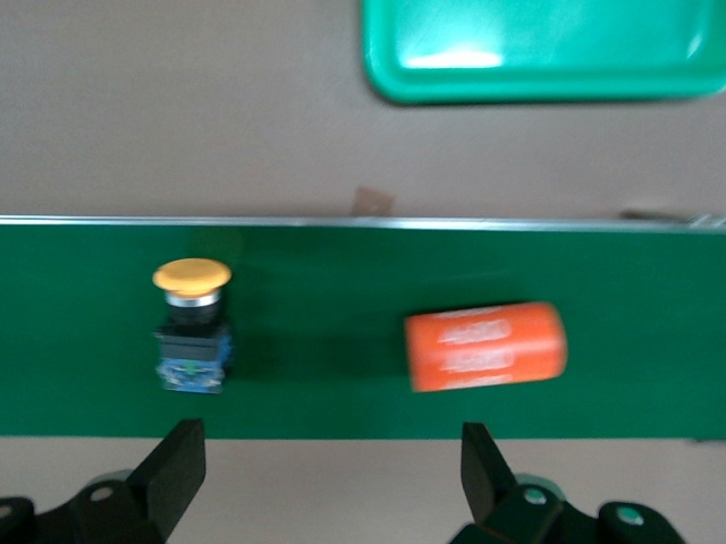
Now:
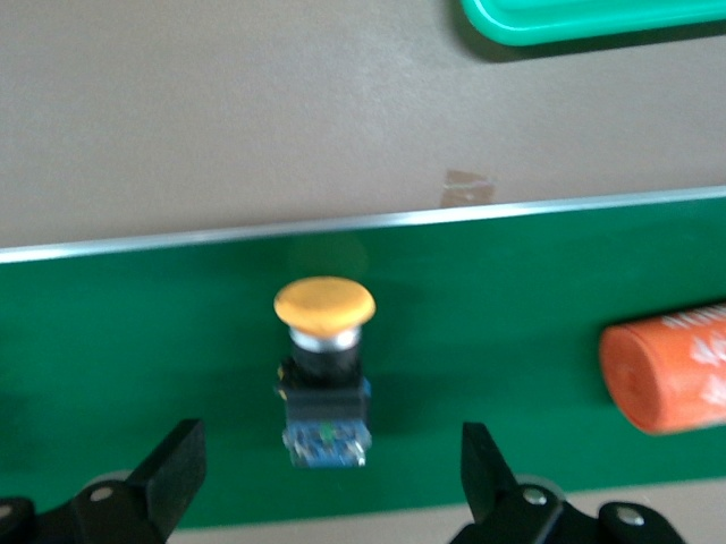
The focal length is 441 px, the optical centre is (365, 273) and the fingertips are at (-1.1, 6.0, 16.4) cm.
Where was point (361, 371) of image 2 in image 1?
[221, 328]
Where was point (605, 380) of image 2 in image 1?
[405, 355]
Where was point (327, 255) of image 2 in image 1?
[213, 243]
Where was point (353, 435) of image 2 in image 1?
[210, 372]
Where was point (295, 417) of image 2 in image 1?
[167, 355]
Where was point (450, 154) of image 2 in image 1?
[361, 175]
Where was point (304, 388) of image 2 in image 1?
[175, 334]
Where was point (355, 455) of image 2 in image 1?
[211, 386]
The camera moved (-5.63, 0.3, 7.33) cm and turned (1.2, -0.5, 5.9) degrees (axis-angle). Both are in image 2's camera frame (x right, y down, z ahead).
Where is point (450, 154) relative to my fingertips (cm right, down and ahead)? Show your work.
Match in image 1: (361, 175)
Lens distortion: small
Without the rotation = (361, 175) rotated by (-1.2, 0.5, -5.9) degrees = (355, 185)
Disparity in x = 355 − 450 = -95 px
Pixels from centre = 355 − 365 = -10 px
Depth = (focal length × move right − pixels from centre × move ahead) / disparity = (441 × (-5.63) − (-10) × 7.33) / (-95) = (-2482.83 − (-73.3)) / (-95) = -2409.53 / (-95) = 25.4 cm
Right of the camera = (x − centre x) × depth / focal length = (450 − 365) × 25.4 / 441 = 4.9 cm
Down from the camera = (y − centre y) × depth / focal length = (154 − 273) × 25.4 / 441 = -6.9 cm
From the fingertips = (right, down, depth) − fingertips = (4.9, -6.9, 25.4) − (-1.1, 6.0, 16.4) = (6.0, -12.9, 9.0) cm
Would the fingertips close on that exact spot? no
